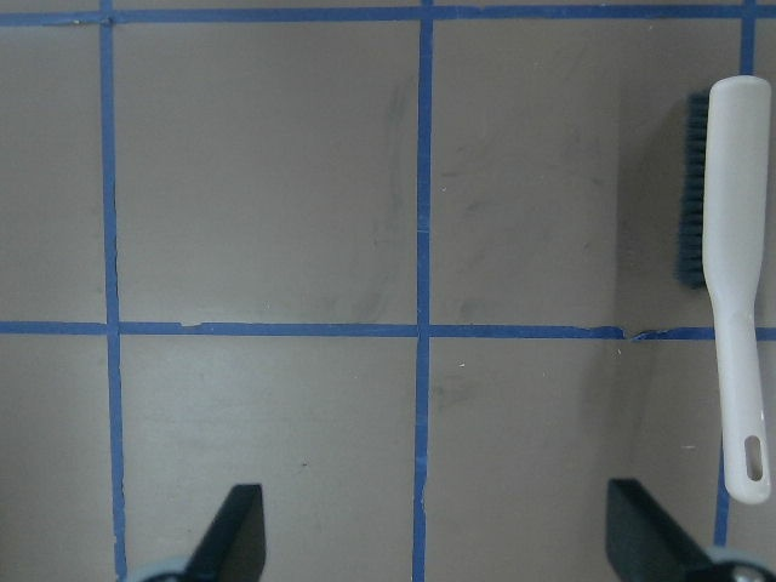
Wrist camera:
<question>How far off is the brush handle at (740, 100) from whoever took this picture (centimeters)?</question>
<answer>36.3</answer>
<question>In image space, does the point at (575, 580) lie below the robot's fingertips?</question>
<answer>yes</answer>
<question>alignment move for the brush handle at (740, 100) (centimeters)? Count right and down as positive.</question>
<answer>(+21.5, -16.4)</answer>
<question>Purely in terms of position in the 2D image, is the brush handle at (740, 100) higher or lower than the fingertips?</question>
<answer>higher</answer>
